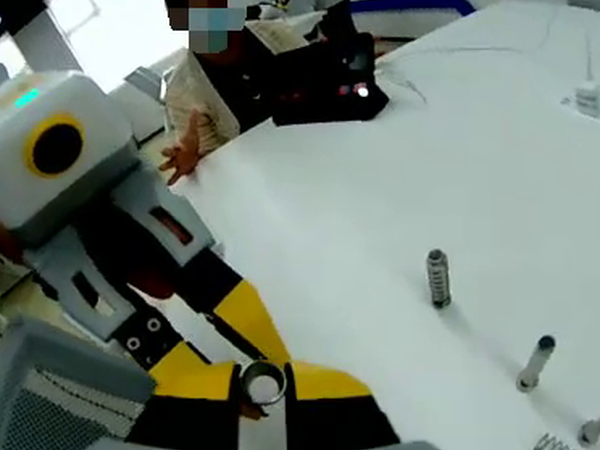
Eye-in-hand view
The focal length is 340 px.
Tell me how far into the scene the fitted spring at pixel 437,275 sits, measured from the camera. Use mm. Roughly is fine. 220 mm.
Measure how far the spot at pixel 508,339 and the fitted spring at pixel 437,275 are from each other. Use mm. Roughly is fine. 77 mm.
The spot at pixel 157,200 or the spot at pixel 100,70: which one is nearer the camera? The spot at pixel 157,200.
Am I right that the spot at pixel 325,123 is closer to the camera than the spot at pixel 131,141, or not? Yes or no? No.
Depth estimate for the spot at pixel 508,339, please. Use mm. Roughly is fine. 202 mm.
